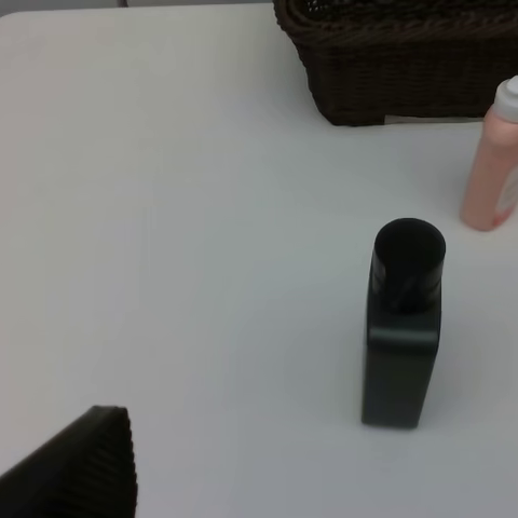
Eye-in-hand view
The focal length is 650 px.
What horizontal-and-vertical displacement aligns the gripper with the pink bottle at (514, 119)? Go 10.7 centimeters to the right and 0.2 centimeters up.
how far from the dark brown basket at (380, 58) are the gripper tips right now Estimated at 39.0 centimeters.
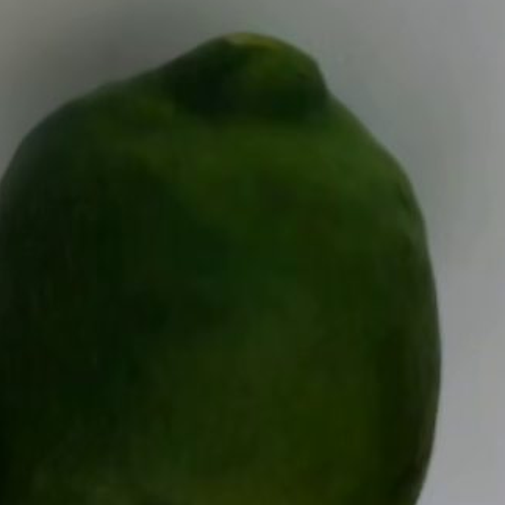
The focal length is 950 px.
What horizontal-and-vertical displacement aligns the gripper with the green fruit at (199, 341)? Go 0.4 centimeters to the left and 2.4 centimeters up.
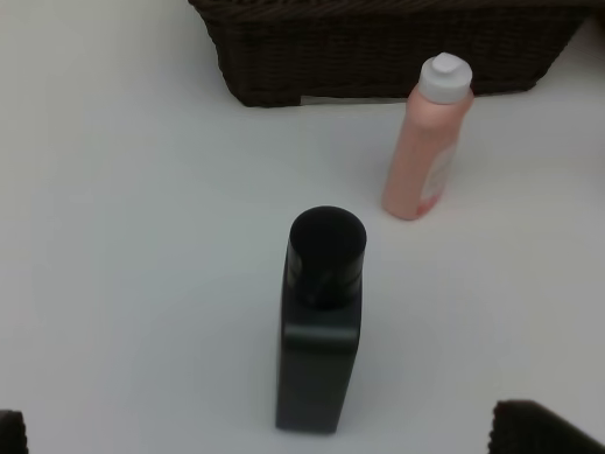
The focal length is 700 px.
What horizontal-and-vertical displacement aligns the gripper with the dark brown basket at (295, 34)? Go 3.7 centimeters to the right and 2.5 centimeters up.
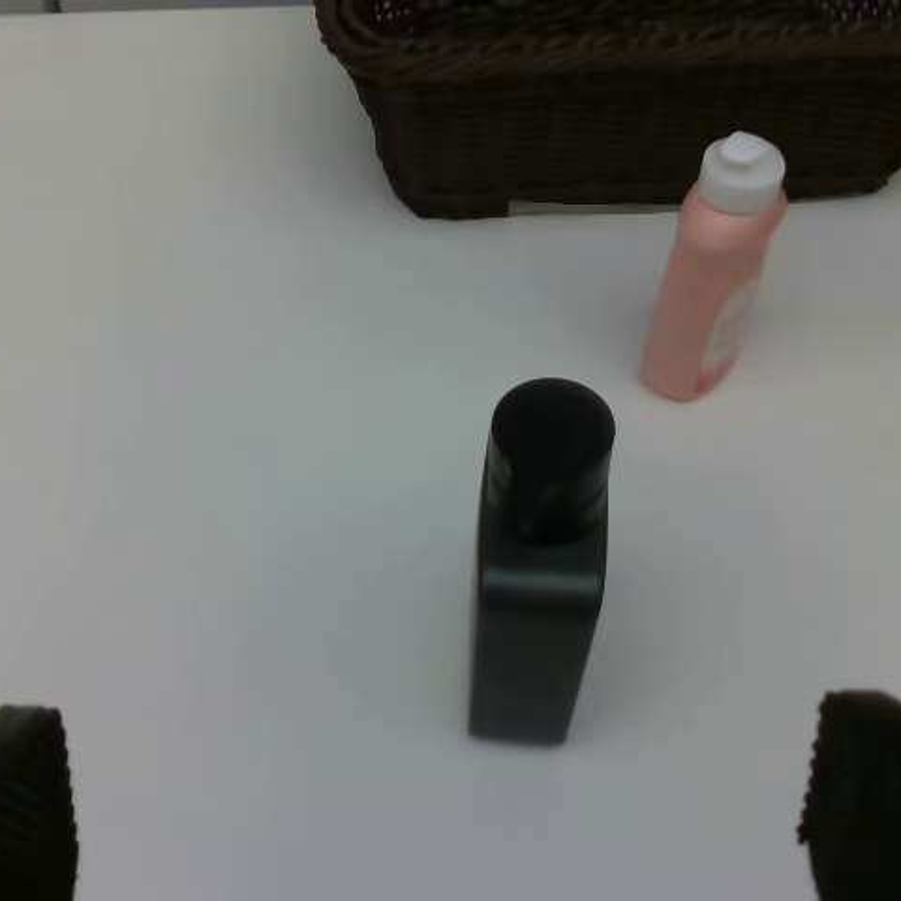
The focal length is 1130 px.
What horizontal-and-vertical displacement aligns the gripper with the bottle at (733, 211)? Go 10.7 centimeters to the right and 0.1 centimeters up.
